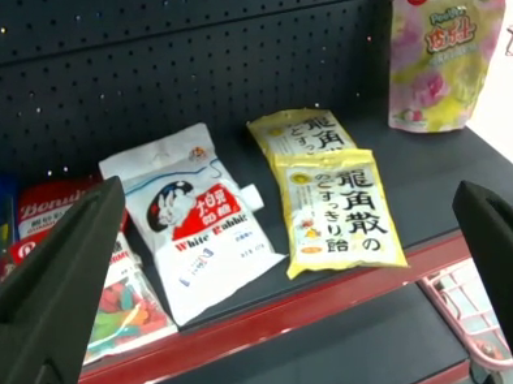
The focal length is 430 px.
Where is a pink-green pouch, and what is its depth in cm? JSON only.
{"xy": [443, 50], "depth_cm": 58.8}
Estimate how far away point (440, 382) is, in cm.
83.0
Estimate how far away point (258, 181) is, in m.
0.57
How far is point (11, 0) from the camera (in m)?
0.43
